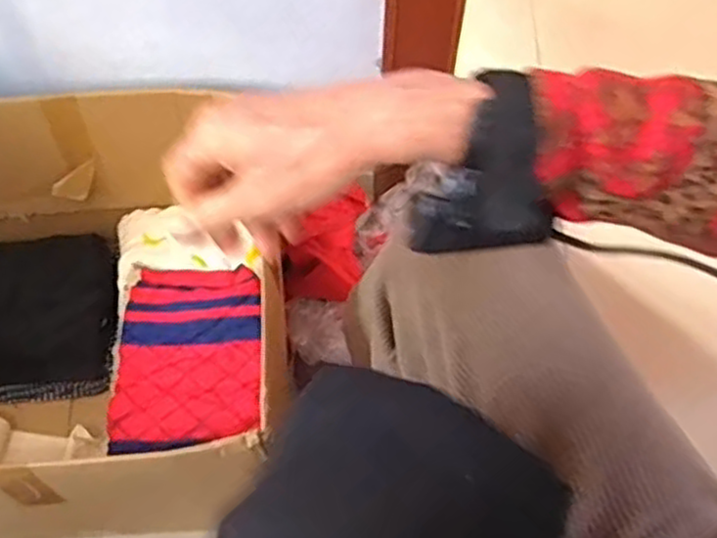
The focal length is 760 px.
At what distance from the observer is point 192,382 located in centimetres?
86.4

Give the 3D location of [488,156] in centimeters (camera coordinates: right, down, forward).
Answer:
(5.7, -4.9, 33.4)

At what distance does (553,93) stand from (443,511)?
0.177 meters

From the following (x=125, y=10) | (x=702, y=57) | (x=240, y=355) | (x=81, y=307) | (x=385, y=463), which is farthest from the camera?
(x=702, y=57)

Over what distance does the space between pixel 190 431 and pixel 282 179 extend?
56.7 cm

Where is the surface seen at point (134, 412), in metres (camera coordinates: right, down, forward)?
(-0.258, 0.165, 0.856)

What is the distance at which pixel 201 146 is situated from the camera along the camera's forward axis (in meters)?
0.358

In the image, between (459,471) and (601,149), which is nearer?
(459,471)

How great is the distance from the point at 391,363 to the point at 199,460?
19.3 centimetres

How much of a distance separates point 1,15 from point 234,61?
0.260 meters

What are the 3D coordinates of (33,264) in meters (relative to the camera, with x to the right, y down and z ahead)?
(-0.433, -0.006, 0.984)

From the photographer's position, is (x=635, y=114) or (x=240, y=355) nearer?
(x=635, y=114)

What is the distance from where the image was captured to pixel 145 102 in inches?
33.60

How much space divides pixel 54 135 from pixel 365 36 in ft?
1.293

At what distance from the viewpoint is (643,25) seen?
121.4 centimetres

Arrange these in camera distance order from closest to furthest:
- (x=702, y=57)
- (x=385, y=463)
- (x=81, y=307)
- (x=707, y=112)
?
(x=385, y=463) < (x=707, y=112) < (x=81, y=307) < (x=702, y=57)

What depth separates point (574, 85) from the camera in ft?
1.061

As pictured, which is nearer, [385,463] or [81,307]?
[385,463]

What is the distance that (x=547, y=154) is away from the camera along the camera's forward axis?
327 mm

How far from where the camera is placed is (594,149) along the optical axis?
0.324 m

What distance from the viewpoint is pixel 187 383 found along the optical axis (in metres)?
0.863

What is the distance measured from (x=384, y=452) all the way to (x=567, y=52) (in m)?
1.132

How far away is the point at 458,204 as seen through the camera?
13.86 inches
